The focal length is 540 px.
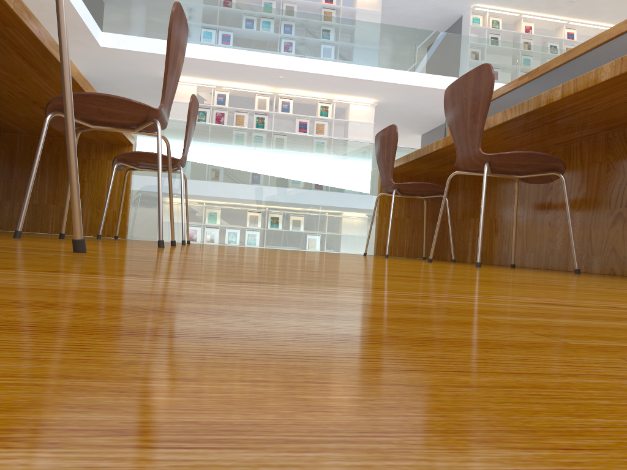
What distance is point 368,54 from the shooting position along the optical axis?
878 cm

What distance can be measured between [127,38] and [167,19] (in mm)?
671

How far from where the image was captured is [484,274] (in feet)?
3.37

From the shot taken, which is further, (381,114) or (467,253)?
(381,114)

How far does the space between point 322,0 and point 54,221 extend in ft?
26.3

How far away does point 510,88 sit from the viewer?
9.88 ft

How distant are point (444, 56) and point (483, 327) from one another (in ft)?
31.2

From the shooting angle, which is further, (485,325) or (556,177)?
(556,177)

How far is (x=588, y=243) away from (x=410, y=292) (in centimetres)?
211

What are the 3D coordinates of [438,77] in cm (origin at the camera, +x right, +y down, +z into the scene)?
(203, -257, 887)

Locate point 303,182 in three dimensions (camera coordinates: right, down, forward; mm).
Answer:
(-67, -346, 3594)

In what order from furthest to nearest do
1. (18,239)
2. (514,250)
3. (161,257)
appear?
(514,250) → (18,239) → (161,257)

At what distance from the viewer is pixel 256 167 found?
11.5 ft

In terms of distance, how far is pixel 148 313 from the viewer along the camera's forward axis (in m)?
0.21

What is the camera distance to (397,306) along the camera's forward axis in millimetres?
299

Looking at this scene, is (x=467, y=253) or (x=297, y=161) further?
(x=297, y=161)

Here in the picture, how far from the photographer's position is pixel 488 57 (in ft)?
30.0

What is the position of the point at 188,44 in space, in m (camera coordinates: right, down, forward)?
(-1.89, -2.87, 8.18)

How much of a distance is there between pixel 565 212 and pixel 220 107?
7825 mm

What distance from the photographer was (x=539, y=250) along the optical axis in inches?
101

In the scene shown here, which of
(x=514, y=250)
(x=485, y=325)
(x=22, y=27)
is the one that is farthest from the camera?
(x=514, y=250)

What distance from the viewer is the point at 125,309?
0.71 ft

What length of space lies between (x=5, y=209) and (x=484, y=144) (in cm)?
263
